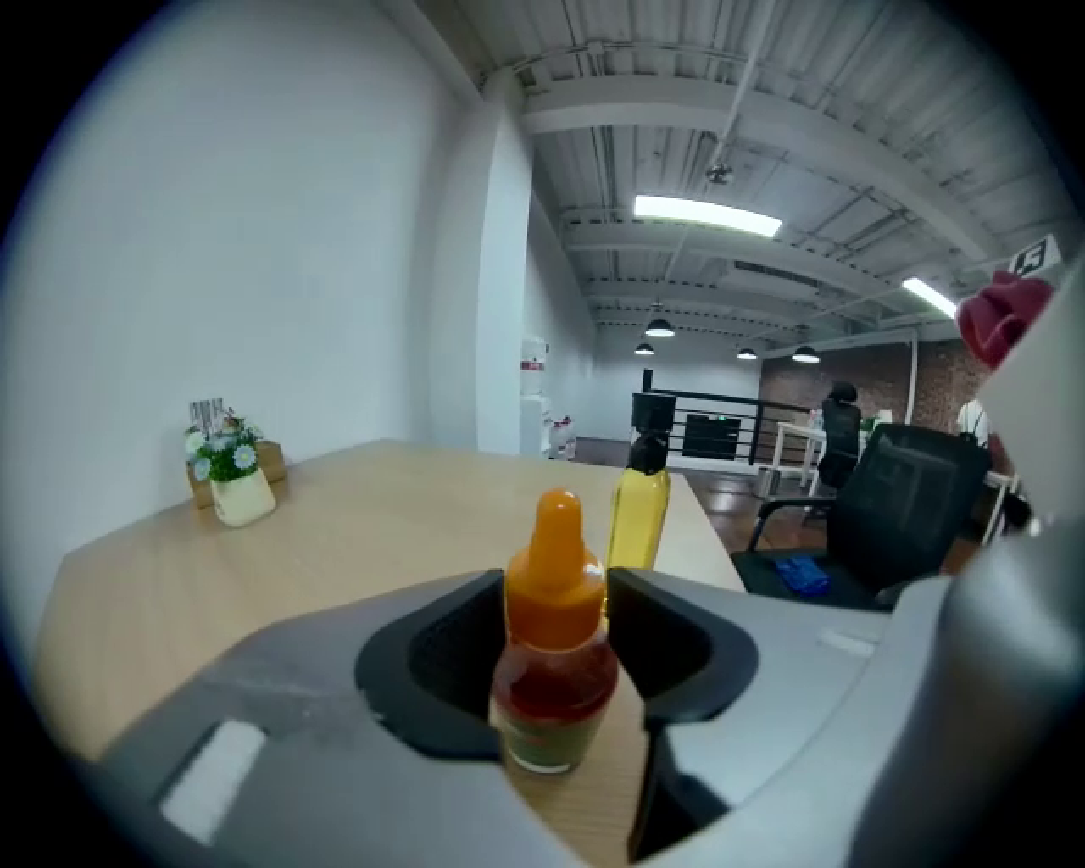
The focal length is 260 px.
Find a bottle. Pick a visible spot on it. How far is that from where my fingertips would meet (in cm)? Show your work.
Where the fingertips would meet: at (565, 556), depth ≈ 11.0 cm
Bottle: at (641, 492), depth ≈ 18.8 cm
Ahead = object depth − fingertip depth = 18.8 − 11.0 = 7.8 cm
Right of the fingertips ≈ 6.4 cm
Down from the fingertips ≈ -1.2 cm
Distance = √(ahead² + right² + down²) = √(7.8² + 6.4² + (-1.2)²) = 10.2 cm
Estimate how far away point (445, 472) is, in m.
0.562
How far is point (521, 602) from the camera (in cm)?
8.8
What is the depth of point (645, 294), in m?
3.754
